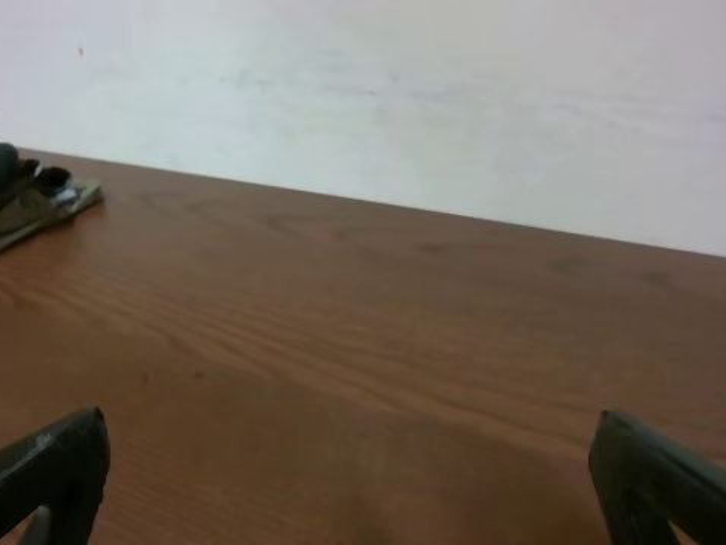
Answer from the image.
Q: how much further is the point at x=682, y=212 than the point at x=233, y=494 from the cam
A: Around 259mm deeper.
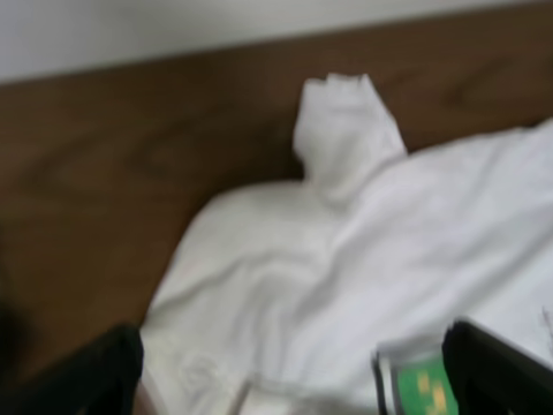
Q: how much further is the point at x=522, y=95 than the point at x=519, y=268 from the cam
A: Around 54mm deeper.
